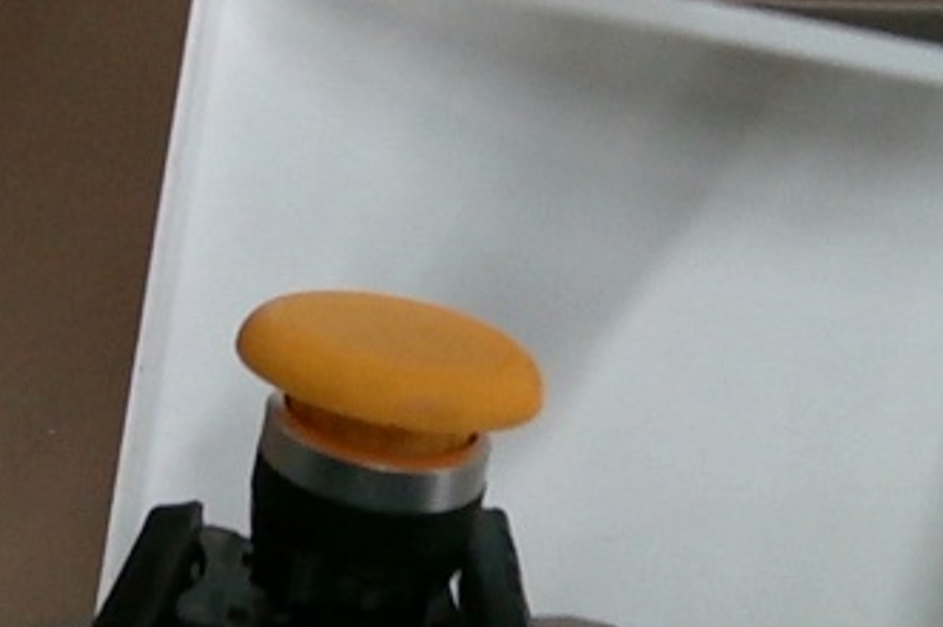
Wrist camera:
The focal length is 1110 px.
What's the span of the small orange-capped push button @ (397,377) along its longest direction? Answer in a sentence.
=> I'd guess 3.8 cm.
The small orange-capped push button @ (397,377) — depth? Tell me briefly.
=> About 13.0 cm.
